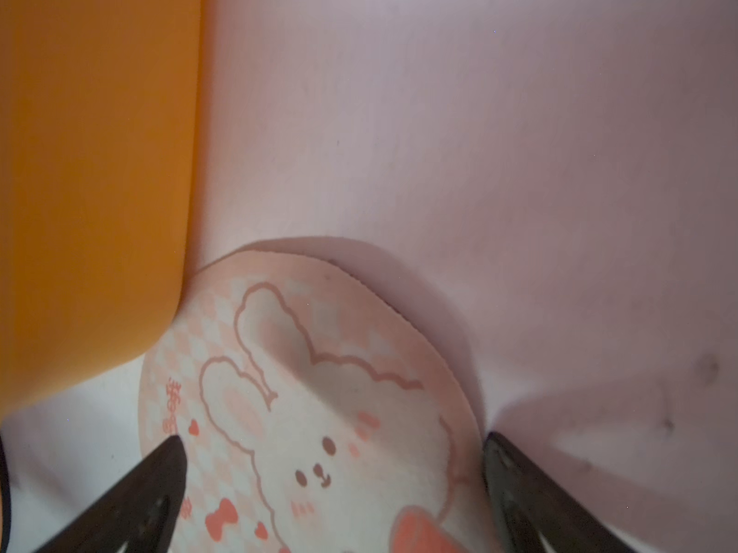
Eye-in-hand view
Query: Estimate depth: point column 335, row 48. Use inches. Number only.
Result: 4.0
Query: Estimate depth: point column 270, row 407. Use inches. Number only.
Result: 4.7
Query: Estimate depth: point column 360, row 75. Use inches. Number only.
Result: 3.9
Query: Estimate depth: point column 39, row 53. Use inches. Number only.
Result: 2.6
Query: Estimate depth: point column 587, row 69. Use inches. Number only.
Result: 3.2
Query: Estimate depth: point column 94, row 462. Use inches. Number only.
Result: 6.9
Query: Depth to point column 142, row 295, please. Use inches. Number only.
Result: 4.3
